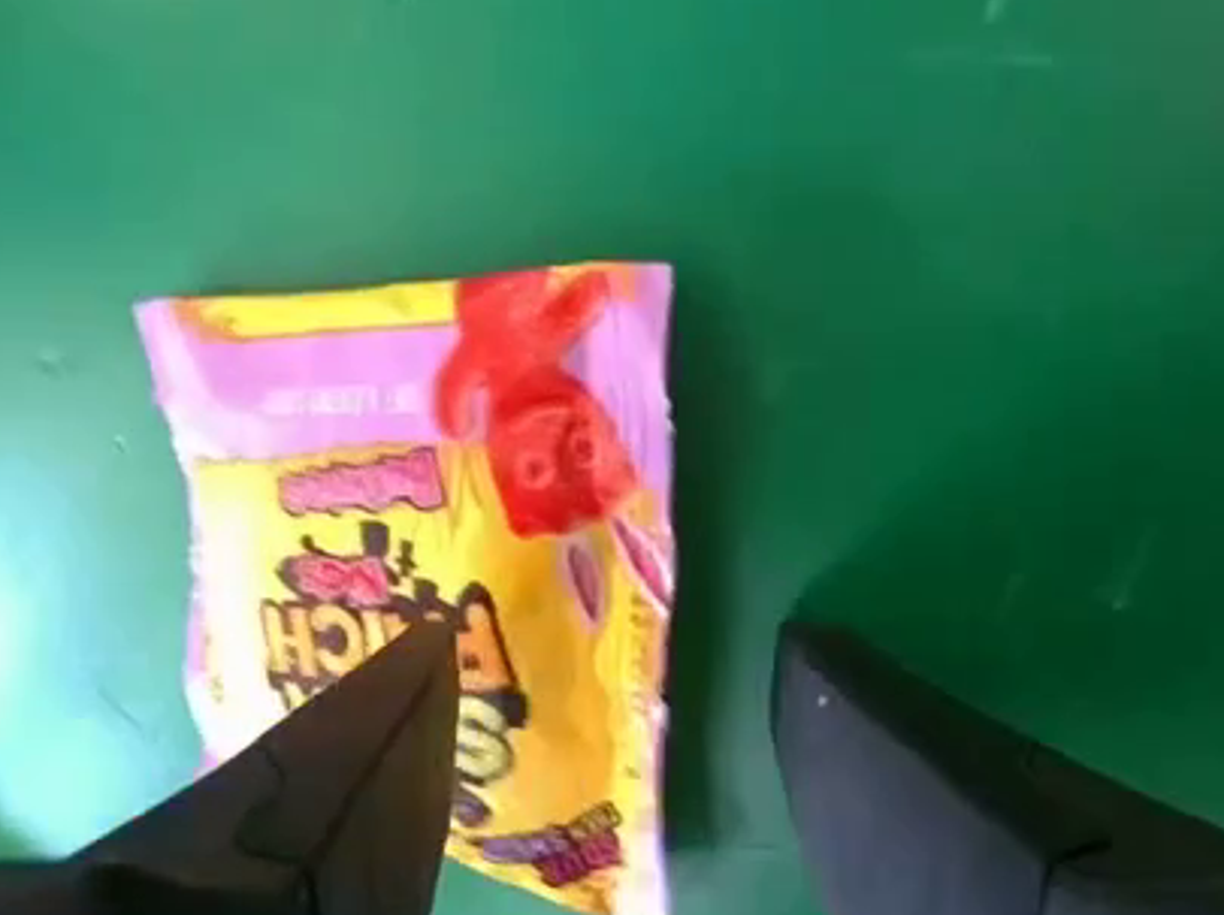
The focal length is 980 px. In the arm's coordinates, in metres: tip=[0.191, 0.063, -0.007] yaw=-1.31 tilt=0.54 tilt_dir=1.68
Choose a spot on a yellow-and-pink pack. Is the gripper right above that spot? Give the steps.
Yellow-and-pink pack: at (430, 599)
Where the gripper would land: (629, 668)
Offset right in the image ~ -0.021 m
Offset up in the image ~ 0.008 m
Image right, in the arm's axes = (cos(yaw), sin(yaw)) = (cos(-1.31), sin(-1.31)) = (0.258, -0.966)
Image up, in the arm's axes = (-sin(yaw), cos(yaw)) = (0.966, 0.258)
Move = offset right * image right + offset up * image up = -0.021 * (0.258, -0.966) + 0.008 * (0.966, 0.258) = (0.002, 0.022) m
Goal = tip + move = (0.191, 0.063) + (0.002, 0.022) = (0.193, 0.085) m
Distance to move = sqrt(0.002**2 + 0.022**2) = 0.022 m
Lined up (within 0.02 m)? 0.022 >= 0.02, so no
